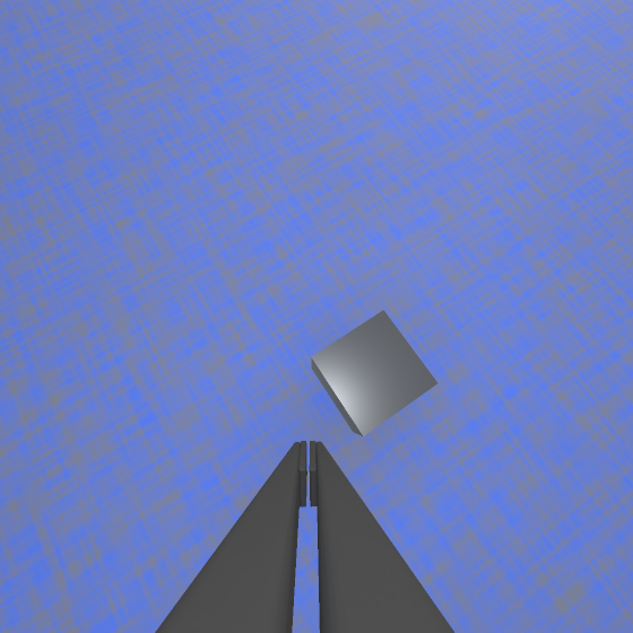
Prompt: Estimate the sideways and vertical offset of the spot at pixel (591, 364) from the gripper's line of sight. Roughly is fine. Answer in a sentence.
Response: Lining the jaws up with the spot at pixel (591, 364) requires a translation of 109 mm right and 26 mm up.

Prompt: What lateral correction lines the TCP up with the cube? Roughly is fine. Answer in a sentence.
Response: The TCP must translate sideways to align with the cube, by 19 mm right.

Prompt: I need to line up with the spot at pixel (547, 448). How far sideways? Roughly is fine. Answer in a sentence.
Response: Measured sideways from the fingers, the position of the spot at pixel (547, 448) is 86 mm right.

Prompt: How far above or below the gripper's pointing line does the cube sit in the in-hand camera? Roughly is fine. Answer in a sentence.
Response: The gripper-frame vertical offset from the gripper line to the cube comes out to 30 mm up.

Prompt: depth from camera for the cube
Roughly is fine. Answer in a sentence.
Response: The z-distance from the camera to the cube is 103 mm.

